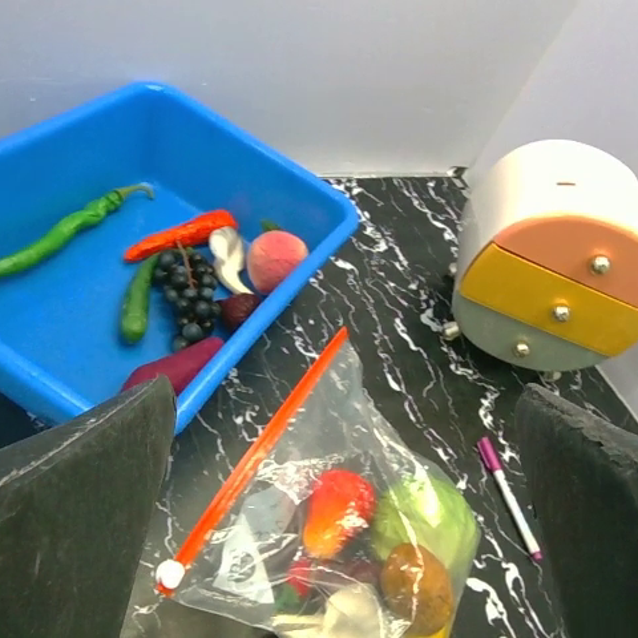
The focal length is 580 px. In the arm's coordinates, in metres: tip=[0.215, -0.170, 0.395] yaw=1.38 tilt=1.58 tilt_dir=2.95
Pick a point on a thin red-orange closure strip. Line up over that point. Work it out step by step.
Thin red-orange closure strip: at (237, 481)
Spot straight below the gripper: below the image
Offset right in the image: about 0.021 m
Offset up in the image: about 0.098 m
Image right, in the arm's axes = (cos(yaw), sin(yaw)) = (cos(1.38), sin(1.38)) = (0.190, 0.982)
Image up, in the arm's axes = (-sin(yaw), cos(yaw)) = (-0.982, 0.190)
Move = offset right * image right + offset up * image up = 0.021 * (0.190, 0.982) + 0.098 * (-0.982, 0.190) = (-0.092, 0.039) m
New position = tip + move = (0.215, -0.170) + (-0.092, 0.039) = (0.123, -0.131) m
Distance to move = sqrt((-0.092)^2 + 0.039^2) = 0.100 m
Already lined up (within 0.02 m)? 0.100 >= 0.02, so no
